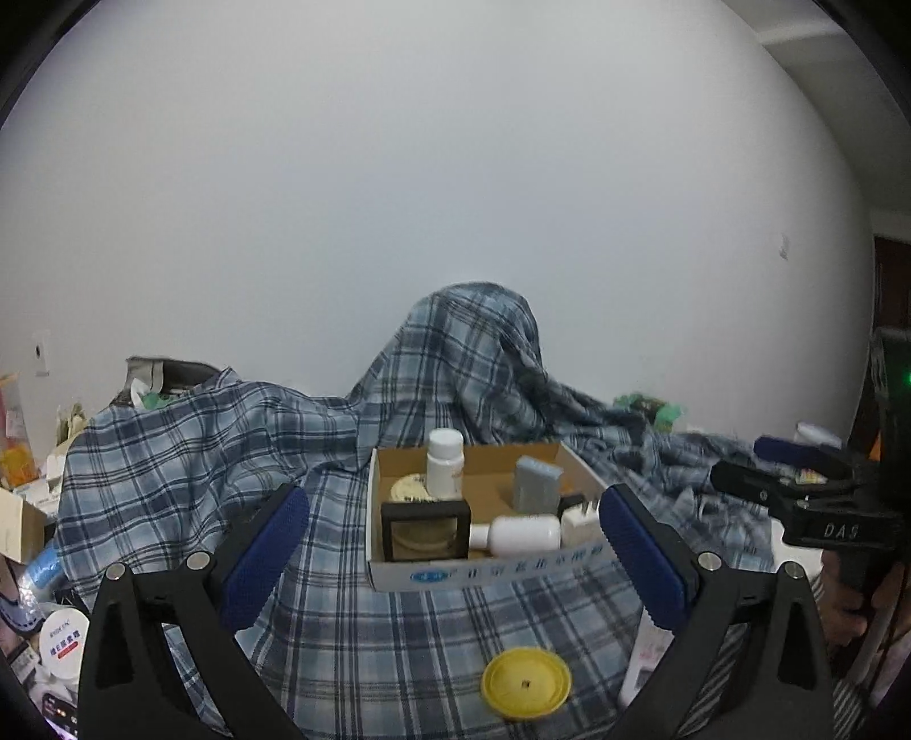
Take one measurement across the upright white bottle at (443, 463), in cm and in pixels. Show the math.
True size ≈ 3.2 cm
Edge pixels: (426, 462), (463, 465)
Size in pixels = √((463 − 426)² + (465 − 462)²) = 37 px
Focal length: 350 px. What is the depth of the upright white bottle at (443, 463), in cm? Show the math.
Distance from the camera = focal length × true size / size in pixels = 350 × 3.2 / 37 = 30.3 cm
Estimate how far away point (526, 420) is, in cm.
48.1
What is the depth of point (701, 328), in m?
0.71
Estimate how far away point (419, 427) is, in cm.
42.4
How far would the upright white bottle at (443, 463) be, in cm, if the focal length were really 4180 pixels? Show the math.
Distance from the camera = focal length × true size / size in pixels = 4180 × 3.2 / 37 = 361.5 cm
